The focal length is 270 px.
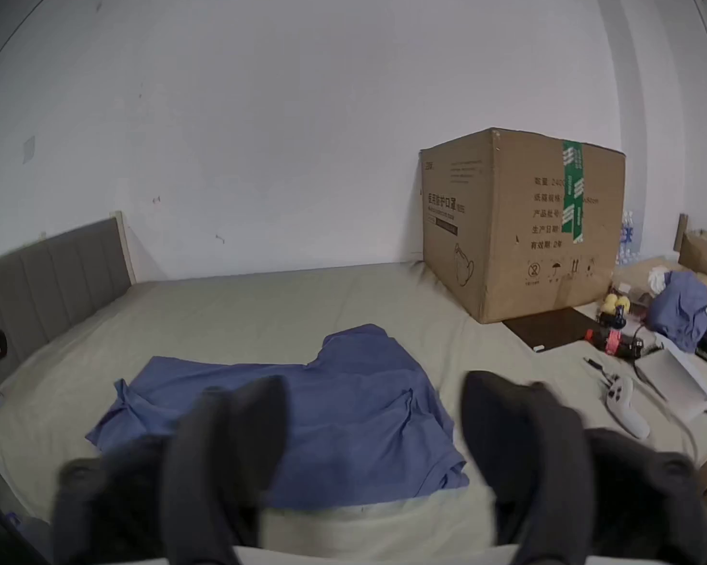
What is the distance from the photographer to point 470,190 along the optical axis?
0.65 meters

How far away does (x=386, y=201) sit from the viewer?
1124mm

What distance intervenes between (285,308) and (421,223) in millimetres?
702

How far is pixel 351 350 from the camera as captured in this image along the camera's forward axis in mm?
603

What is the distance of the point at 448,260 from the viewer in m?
0.87

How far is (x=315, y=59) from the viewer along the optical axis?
0.87 meters

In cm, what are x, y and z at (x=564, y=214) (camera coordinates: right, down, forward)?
(54.6, -16.6, 55.2)

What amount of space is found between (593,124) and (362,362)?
5.755 ft

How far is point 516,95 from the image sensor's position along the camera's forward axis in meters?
0.93

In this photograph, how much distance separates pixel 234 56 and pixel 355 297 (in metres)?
1.14

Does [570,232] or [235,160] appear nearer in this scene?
[570,232]

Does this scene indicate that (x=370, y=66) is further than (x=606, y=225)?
Yes

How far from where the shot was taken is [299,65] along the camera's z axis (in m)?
0.88

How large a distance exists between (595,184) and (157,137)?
5.576ft

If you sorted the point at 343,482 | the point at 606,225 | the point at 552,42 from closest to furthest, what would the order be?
the point at 343,482 < the point at 606,225 < the point at 552,42

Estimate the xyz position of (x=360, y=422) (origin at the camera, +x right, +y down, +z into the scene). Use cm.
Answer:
(0.8, 23.2, 41.8)

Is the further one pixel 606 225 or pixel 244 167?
pixel 244 167

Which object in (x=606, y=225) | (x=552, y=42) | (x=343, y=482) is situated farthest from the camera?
(x=552, y=42)

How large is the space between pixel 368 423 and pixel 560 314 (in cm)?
61.9

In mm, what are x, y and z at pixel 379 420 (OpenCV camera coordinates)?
(38, 228, 415)

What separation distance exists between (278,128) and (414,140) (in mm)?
573

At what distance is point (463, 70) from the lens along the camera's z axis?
0.89m

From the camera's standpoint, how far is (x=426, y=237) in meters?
1.13
